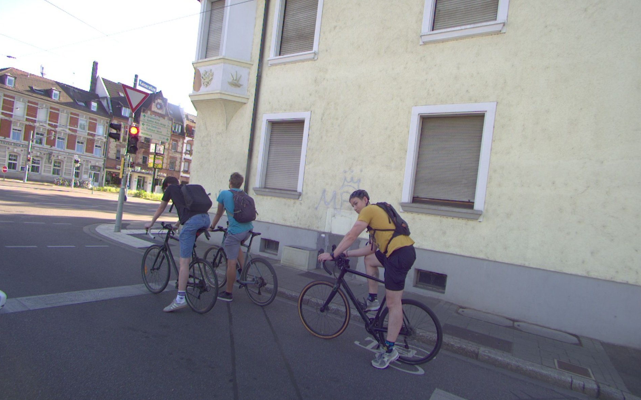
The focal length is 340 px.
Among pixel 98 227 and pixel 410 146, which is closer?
pixel 410 146

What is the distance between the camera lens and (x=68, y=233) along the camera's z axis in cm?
898

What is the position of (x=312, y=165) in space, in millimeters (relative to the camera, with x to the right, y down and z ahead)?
(-189, -792, 8063)

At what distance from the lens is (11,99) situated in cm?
4458

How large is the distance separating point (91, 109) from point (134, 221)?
49921 mm

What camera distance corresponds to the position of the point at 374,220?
12.1ft

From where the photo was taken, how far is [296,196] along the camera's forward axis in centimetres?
811

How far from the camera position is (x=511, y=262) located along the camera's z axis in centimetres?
577

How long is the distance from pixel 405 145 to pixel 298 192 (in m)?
2.75

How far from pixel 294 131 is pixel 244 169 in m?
1.78

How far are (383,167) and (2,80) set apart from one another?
58960 millimetres

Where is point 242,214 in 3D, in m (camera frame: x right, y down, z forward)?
(-1.14, 0.21, 4.93)

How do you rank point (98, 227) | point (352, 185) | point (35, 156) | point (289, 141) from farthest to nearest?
point (35, 156), point (98, 227), point (289, 141), point (352, 185)

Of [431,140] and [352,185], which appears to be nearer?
[431,140]

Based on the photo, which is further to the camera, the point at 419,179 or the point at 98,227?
the point at 98,227

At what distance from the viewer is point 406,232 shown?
11.8 ft

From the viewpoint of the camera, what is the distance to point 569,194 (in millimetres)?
5431

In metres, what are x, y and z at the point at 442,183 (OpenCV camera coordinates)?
(2.40, -0.32, 6.63)

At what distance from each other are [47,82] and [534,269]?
6640 cm

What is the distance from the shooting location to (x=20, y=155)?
4573 centimetres

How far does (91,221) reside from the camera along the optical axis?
39.9 ft

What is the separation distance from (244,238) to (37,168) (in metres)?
58.4

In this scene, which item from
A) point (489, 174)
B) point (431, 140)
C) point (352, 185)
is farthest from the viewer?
point (352, 185)
